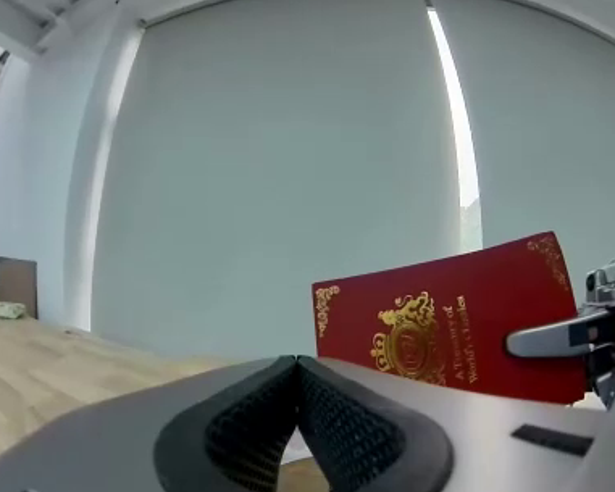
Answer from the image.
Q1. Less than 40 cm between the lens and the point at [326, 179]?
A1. nope

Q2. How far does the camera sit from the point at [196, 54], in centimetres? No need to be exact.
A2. about 99 cm

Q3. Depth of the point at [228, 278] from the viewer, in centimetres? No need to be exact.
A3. about 95 cm

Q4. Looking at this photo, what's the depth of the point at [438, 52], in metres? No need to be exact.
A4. about 0.87 m

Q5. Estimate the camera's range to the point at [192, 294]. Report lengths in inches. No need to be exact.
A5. about 38 in

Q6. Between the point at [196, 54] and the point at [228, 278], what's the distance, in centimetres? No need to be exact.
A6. about 116 cm

